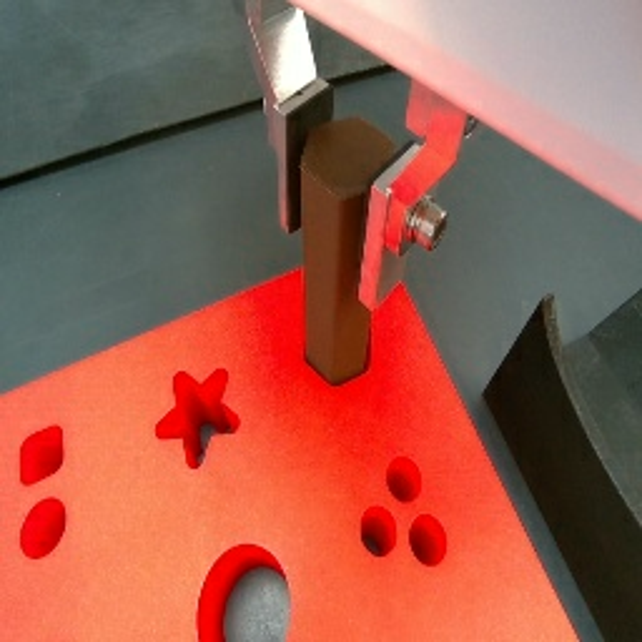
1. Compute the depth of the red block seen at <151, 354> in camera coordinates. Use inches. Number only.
7.6
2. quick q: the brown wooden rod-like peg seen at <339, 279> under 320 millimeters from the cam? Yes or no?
yes
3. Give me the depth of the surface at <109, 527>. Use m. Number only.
0.160
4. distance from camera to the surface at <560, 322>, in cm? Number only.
25.8
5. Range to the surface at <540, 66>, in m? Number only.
0.060
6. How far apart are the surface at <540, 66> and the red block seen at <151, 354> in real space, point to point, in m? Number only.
0.180
